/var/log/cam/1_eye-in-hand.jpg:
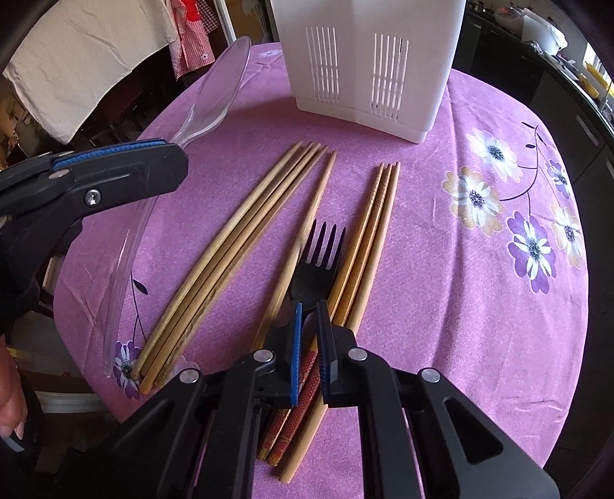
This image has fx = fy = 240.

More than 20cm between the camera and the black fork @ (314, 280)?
no
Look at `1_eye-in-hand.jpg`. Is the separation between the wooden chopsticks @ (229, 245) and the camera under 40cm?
yes
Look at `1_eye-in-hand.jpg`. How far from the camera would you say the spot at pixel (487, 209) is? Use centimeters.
about 15.0cm
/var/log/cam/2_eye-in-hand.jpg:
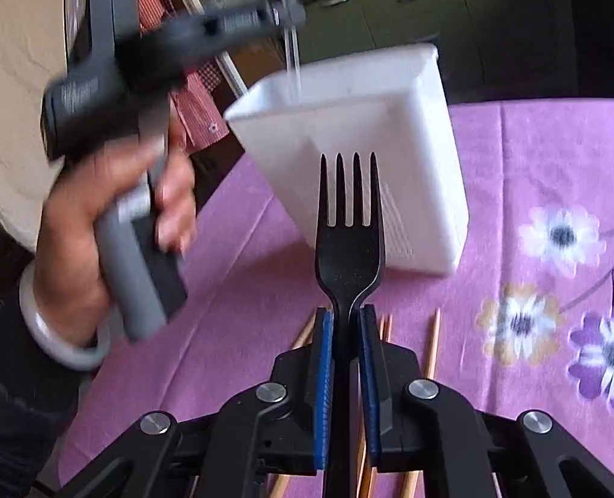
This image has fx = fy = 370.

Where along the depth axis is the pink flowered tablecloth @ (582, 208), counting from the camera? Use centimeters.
about 24.5cm
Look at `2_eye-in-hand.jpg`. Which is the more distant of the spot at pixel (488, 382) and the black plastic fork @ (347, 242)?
the spot at pixel (488, 382)
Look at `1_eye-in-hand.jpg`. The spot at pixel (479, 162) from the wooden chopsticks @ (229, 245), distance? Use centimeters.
about 23.4cm
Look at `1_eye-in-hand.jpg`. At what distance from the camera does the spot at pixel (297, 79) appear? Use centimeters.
about 17.3cm
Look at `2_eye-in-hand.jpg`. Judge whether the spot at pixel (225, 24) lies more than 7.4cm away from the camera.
yes
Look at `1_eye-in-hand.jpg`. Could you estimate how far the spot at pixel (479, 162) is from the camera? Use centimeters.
about 16.8cm
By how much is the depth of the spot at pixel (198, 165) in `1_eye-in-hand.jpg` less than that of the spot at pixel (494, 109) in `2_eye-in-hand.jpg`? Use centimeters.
18.3cm
